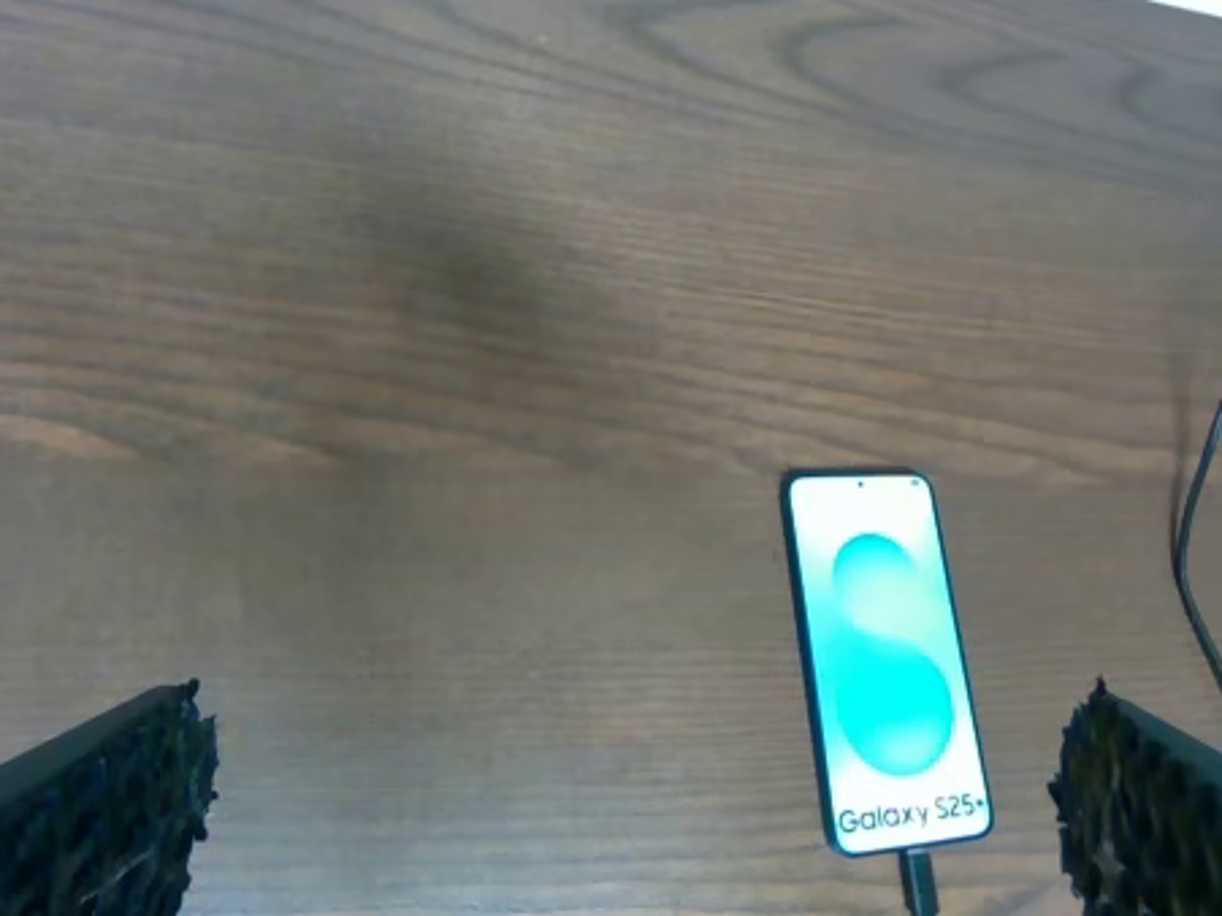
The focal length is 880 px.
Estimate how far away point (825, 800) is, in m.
0.354
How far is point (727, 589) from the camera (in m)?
0.374
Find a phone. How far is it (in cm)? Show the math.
Position in the image: (868, 565)
Edge pixels: (860, 468), (913, 847)
Apparent size = √((913 − 860)² + (847 − 468)²) = 383 px
Real size ≈ 15.9 cm
Depth = focal length × real size ÷ apparent size = 880 × 15.9 ÷ 383 = 36.5 cm
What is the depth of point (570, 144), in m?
0.427
